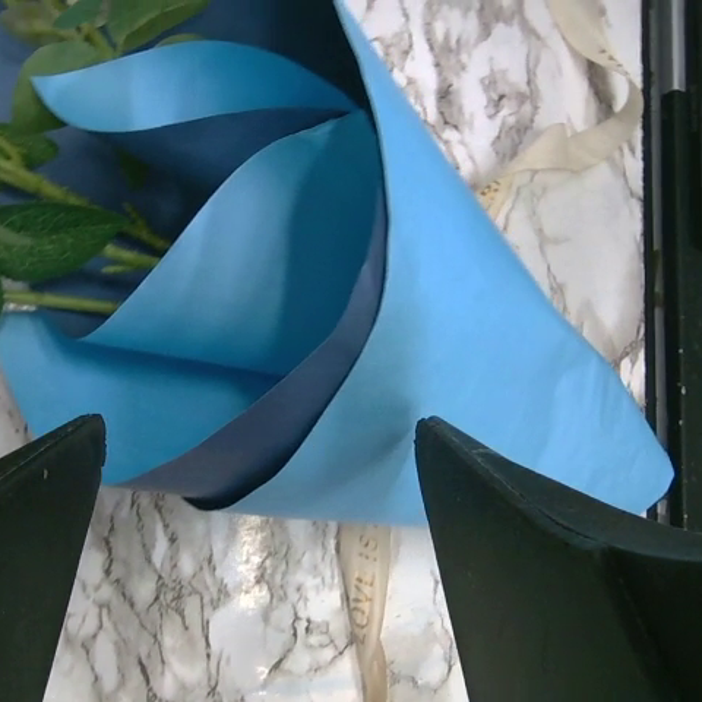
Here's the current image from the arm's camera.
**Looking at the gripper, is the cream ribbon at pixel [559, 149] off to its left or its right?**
right

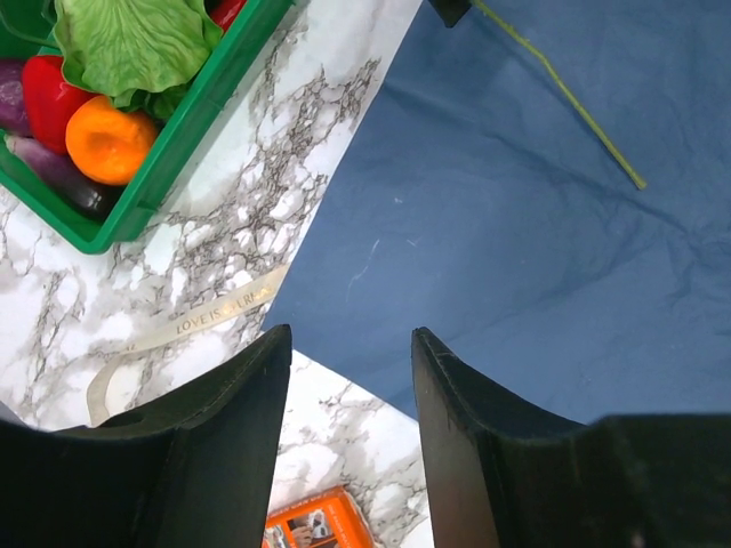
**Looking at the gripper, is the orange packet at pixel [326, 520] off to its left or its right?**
left

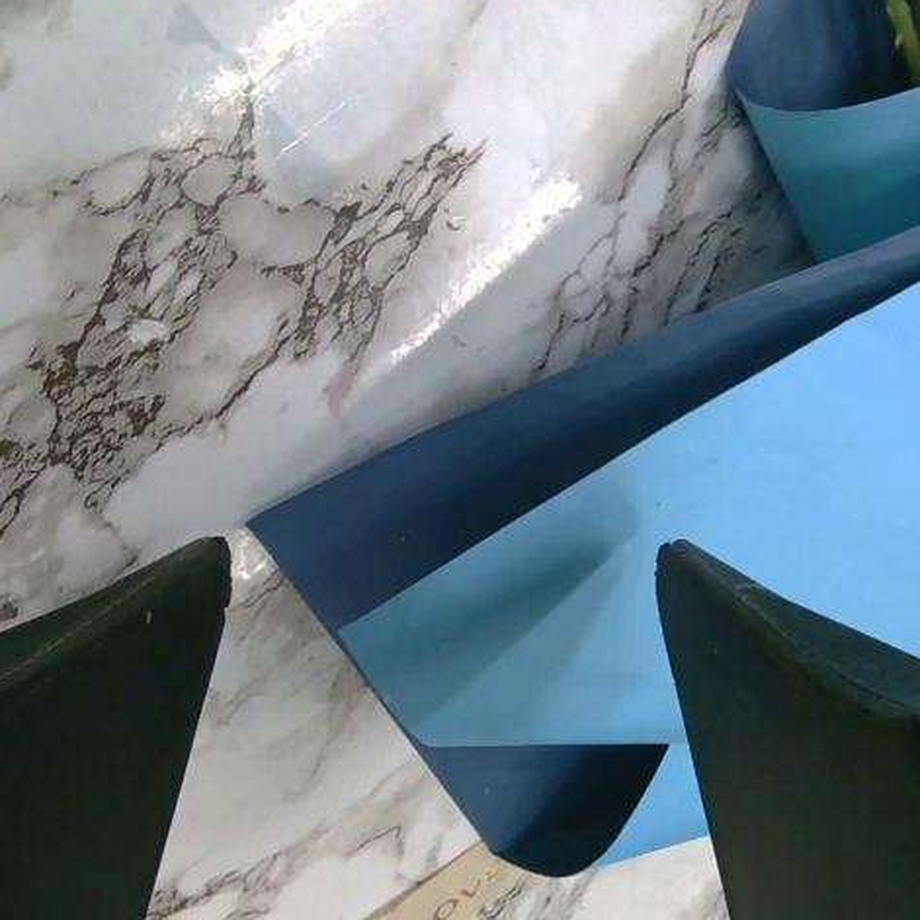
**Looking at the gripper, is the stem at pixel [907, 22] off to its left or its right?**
right

